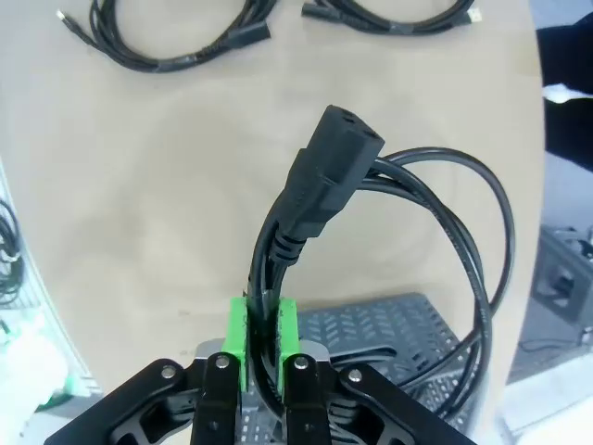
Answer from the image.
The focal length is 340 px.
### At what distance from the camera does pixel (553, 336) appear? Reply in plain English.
Around 1431 mm.

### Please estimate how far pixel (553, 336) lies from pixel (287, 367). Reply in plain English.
The distance is about 2036 mm.

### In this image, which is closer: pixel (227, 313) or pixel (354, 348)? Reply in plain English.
Pretty sure it's pixel (354, 348).

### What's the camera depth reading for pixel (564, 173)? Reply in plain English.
About 1114 mm.

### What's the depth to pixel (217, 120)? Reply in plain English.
Close to 274 mm.

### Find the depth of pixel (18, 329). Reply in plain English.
It's 523 mm away.

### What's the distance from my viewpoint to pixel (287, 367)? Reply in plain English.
Somewhere near 100 mm.

